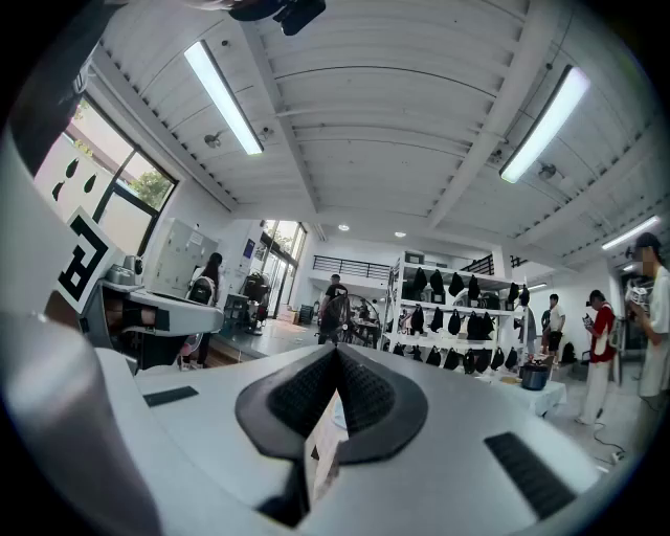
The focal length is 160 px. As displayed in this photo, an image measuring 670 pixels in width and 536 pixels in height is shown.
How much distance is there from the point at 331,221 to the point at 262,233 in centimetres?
261.0

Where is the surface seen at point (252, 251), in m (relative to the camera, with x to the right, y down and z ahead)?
(-2.286, -0.369, 3.976)

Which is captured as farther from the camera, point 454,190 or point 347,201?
point 347,201

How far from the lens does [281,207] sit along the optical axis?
288.3 centimetres

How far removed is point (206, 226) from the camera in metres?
2.496

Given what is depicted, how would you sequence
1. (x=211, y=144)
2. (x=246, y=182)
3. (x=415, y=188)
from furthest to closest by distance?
(x=246, y=182) → (x=415, y=188) → (x=211, y=144)

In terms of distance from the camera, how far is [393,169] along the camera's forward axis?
1.732 m

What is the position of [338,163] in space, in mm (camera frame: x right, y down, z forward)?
(22, -1310, 1827)

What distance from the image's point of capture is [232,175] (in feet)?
7.248

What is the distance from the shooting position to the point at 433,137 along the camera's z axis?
1.187m

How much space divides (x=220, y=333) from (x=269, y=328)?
1.745 meters

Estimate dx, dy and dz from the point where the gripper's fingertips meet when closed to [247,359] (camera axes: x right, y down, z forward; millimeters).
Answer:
(-1362, 1393, 1907)

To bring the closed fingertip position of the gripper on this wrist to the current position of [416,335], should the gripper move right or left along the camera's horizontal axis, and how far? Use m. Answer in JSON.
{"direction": "right", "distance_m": 0.880}

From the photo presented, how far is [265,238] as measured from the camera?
15.255ft

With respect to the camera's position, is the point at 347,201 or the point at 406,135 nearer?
the point at 406,135

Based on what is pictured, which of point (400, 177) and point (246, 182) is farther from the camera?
point (246, 182)

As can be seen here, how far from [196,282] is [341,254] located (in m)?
5.260

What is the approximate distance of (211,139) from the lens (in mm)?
1115

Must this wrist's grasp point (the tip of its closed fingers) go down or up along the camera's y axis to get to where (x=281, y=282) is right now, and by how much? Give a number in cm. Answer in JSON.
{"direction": "down", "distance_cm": 53.7}

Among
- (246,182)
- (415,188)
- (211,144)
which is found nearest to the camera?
(211,144)

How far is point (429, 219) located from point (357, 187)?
4.357ft

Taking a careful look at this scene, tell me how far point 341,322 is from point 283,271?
404.5 cm

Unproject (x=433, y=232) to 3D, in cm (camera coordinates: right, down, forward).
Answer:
(163.6, -54.8, 239.1)

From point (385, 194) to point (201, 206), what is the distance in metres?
3.270

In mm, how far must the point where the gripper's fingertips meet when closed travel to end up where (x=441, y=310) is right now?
1884

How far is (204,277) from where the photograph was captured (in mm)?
1613

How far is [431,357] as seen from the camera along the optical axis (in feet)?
4.514
